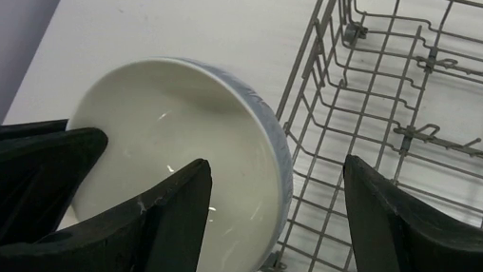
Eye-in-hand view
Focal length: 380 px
Prompt: Left or right of the claw is the bowl located at (164, 142)?
Response: left

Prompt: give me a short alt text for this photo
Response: Black gripper holding a bowl beside a wire rack

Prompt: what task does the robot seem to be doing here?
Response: moving a bowl to or from a dish rack

Prompt: How far past the fingertips, in the pointing direction, is the rack located at (440, 75)? Use cm. Digits only.
Response: 27.5

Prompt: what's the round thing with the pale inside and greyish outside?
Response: It's a bowl.

